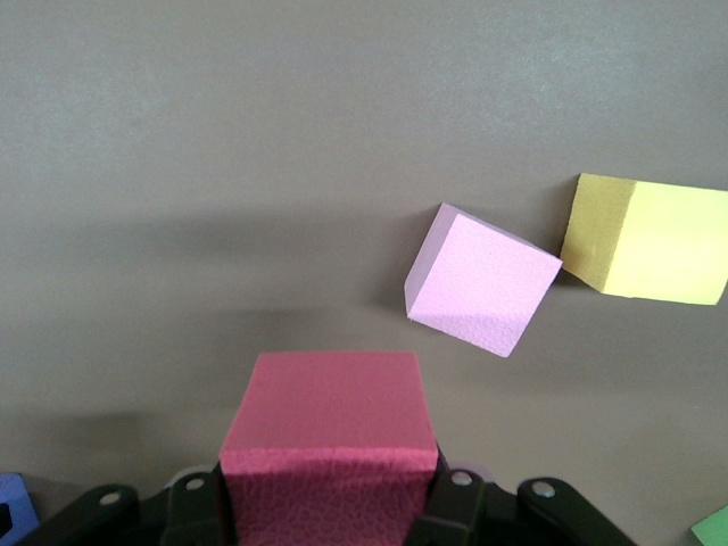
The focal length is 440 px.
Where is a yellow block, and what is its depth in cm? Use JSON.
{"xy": [643, 239], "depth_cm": 21.9}
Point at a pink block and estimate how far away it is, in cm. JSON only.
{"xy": [330, 452], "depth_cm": 11.5}
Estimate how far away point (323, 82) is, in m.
0.261
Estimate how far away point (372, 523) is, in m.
0.121
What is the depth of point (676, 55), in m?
0.249
